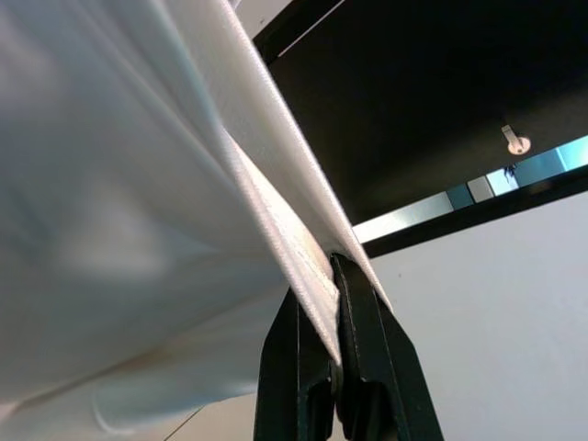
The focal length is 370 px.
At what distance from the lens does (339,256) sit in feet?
0.31

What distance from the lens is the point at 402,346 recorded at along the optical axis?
76 millimetres

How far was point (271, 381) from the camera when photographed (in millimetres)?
69

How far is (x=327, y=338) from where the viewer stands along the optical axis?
71 millimetres

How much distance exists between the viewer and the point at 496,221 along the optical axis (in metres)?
0.91

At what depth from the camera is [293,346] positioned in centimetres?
7.4

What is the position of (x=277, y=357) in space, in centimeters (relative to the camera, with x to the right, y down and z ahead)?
(-0.4, 2.9, 7.3)

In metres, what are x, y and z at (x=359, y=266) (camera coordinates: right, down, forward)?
(0.016, 0.014, 0.094)

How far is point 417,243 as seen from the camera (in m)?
0.98

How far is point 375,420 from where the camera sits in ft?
0.22

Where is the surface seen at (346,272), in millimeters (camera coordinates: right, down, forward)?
(12, 14, 89)

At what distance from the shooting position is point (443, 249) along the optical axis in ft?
3.14
